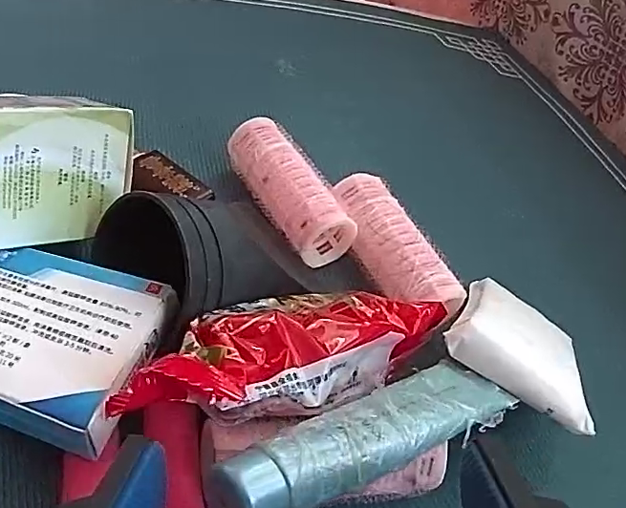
<question>between the spot at (493, 16) and the spot at (12, 133) which is further from camera
1) the spot at (12, 133) 2) the spot at (493, 16)</question>
<answer>2</answer>
<question>Looking at this photo, what's the depth of the spot at (118, 463)?
1) 18 cm 2) 10 cm 3) 62 cm 4) 33 cm</question>
<answer>2</answer>
<question>From this vantage point, how far off is the spot at (536, 40)?
1) 114 cm 2) 25 cm 3) 245 cm 4) 53 cm</question>
<answer>4</answer>
